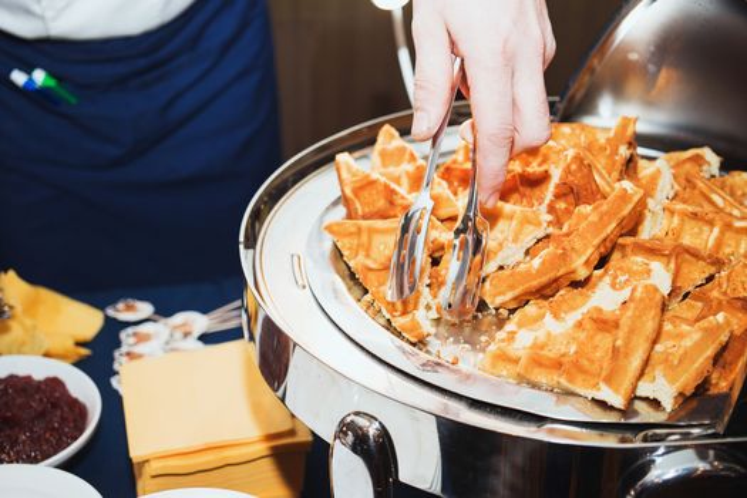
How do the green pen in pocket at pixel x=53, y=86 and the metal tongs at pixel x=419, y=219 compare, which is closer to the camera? the metal tongs
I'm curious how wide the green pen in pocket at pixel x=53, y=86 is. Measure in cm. 1.2 centimetres
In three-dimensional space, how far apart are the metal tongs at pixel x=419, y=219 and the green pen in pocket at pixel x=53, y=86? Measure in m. 0.556 metres
